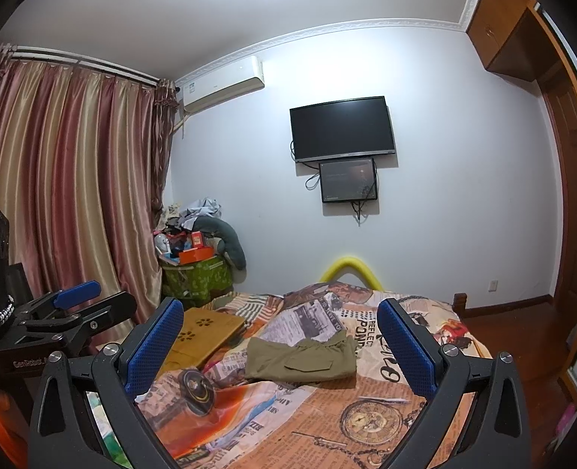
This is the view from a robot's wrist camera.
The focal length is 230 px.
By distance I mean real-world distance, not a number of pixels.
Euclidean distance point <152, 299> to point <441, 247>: 2.23 metres
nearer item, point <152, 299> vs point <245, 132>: point <152, 299>
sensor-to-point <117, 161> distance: 1.47 metres
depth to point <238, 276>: 2.02 metres
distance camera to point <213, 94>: 1.74 metres
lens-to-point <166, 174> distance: 2.07 metres
